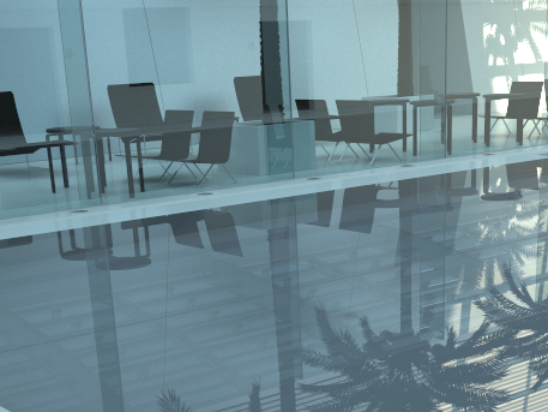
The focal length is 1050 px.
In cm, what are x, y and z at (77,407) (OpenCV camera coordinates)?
(-100, 101, 523)

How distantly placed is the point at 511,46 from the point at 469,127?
1.42 meters

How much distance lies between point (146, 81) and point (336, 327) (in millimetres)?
6706

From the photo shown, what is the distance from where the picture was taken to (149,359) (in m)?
6.05

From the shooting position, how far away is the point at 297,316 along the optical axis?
6.91 meters

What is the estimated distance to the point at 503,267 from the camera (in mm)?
8171

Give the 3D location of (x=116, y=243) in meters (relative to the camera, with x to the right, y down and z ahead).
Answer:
(-1.48, 0.36, 10.09)

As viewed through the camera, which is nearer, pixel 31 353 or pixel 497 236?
pixel 31 353

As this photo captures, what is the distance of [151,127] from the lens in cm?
1274

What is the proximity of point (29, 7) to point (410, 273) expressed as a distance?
18.7 feet

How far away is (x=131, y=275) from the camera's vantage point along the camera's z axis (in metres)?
8.52

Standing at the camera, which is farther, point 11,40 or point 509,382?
point 11,40

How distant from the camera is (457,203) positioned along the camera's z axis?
1161cm

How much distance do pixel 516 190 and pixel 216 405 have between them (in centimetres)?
799

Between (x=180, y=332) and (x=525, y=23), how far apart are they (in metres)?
11.4

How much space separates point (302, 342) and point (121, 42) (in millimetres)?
6955

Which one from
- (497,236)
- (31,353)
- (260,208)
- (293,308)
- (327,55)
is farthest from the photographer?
(327,55)

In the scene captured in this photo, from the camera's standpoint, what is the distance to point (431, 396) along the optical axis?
513cm

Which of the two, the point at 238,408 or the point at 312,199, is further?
the point at 312,199

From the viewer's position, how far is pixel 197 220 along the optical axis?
11267 millimetres

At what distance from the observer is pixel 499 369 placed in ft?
18.2

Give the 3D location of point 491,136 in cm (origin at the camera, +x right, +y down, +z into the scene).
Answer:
(328, -101, 1638)

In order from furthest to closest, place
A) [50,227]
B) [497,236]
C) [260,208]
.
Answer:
1. [260,208]
2. [50,227]
3. [497,236]
